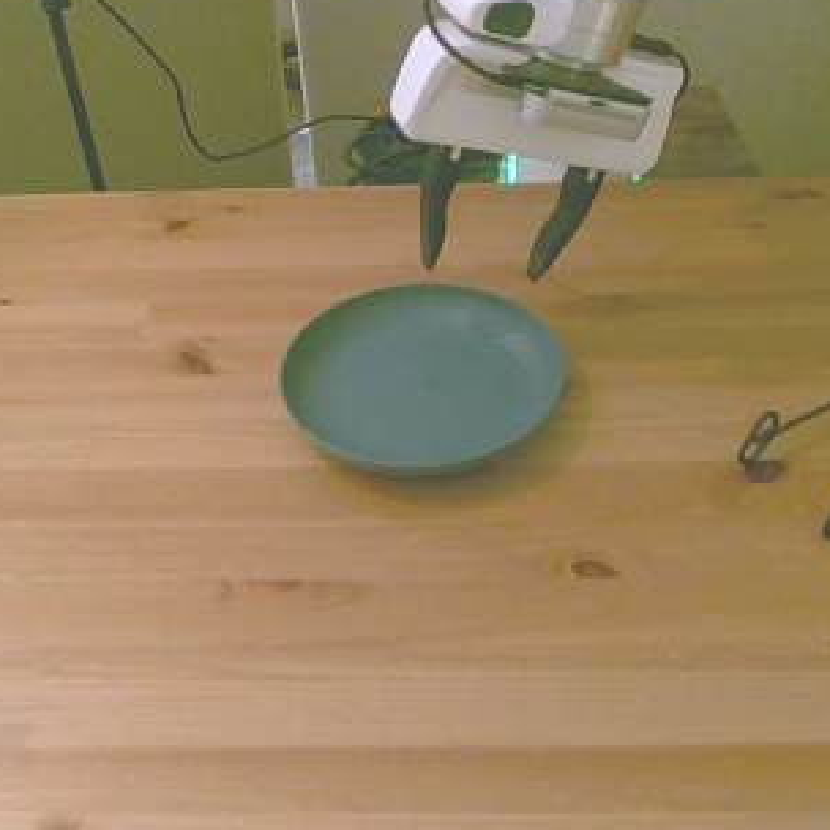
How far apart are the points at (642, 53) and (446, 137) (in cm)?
15.2
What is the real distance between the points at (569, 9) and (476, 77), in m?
0.073
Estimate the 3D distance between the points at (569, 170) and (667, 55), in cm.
10.4
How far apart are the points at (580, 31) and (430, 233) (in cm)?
17.4
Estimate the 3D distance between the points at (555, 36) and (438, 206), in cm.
14.2
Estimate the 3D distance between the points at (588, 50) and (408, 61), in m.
0.116
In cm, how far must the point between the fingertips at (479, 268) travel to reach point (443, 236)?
5.2
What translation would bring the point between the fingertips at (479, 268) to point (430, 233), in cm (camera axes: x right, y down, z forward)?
-3.7, -2.5, -3.7
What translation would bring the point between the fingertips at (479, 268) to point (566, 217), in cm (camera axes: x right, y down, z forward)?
6.3, -3.8, -1.2
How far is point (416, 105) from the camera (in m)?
0.684
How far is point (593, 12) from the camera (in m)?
0.666
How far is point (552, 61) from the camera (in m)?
0.693
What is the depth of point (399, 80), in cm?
70.7
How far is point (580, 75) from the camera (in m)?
0.699
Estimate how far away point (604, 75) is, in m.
0.720
